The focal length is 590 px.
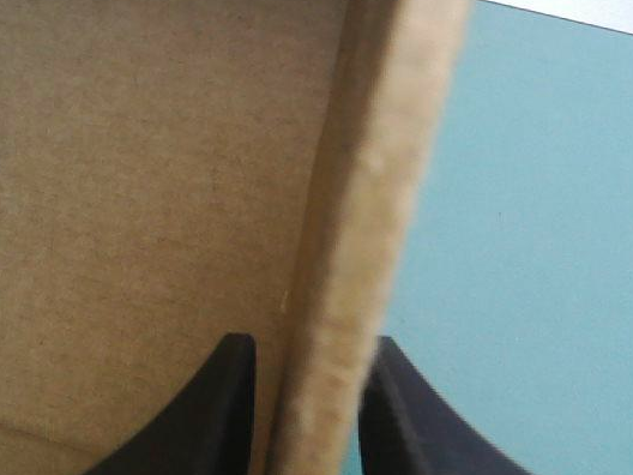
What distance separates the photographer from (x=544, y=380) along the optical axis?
0.437 m

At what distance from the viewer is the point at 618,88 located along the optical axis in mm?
531

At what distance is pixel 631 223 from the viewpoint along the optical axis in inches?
18.99

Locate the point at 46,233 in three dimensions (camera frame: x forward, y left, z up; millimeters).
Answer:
(177, 81, 1)

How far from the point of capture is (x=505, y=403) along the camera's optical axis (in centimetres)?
43.1

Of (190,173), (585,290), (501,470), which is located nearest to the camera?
(501,470)

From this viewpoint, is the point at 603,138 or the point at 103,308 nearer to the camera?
the point at 103,308

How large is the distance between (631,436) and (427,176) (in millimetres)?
239

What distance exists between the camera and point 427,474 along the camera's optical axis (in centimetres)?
7.4

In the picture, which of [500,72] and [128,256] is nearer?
[128,256]

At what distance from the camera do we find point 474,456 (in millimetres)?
79

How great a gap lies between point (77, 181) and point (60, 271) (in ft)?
0.092

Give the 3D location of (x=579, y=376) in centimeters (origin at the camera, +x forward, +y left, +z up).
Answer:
(43.8, -18.9, -10.0)

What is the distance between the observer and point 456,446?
81mm

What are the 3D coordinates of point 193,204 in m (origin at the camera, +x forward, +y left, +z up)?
(0.173, 0.036, 0.010)

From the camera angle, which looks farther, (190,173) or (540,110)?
(540,110)

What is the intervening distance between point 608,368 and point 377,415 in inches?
15.65

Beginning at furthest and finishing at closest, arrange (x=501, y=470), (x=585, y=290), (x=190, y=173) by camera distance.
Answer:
1. (x=585, y=290)
2. (x=190, y=173)
3. (x=501, y=470)

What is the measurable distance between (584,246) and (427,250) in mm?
122

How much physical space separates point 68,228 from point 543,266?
0.387m

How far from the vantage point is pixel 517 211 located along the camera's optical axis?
1.600 ft

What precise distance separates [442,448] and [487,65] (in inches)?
20.38

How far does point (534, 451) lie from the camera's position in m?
0.419
